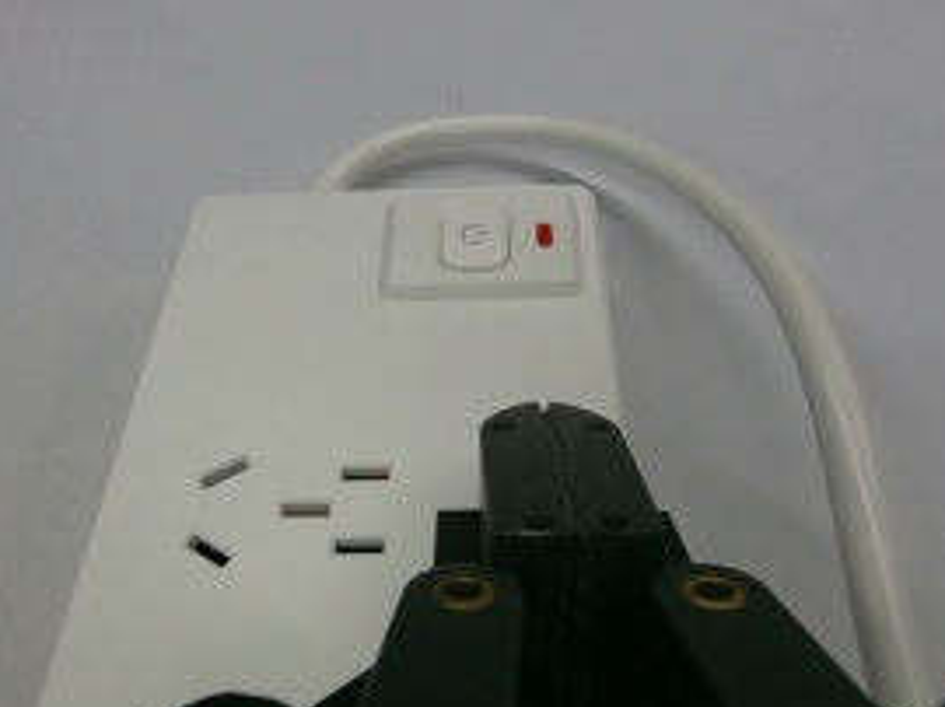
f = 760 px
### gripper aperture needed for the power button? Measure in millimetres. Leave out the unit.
13

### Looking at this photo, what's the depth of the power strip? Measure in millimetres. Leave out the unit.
140

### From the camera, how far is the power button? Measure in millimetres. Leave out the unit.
149

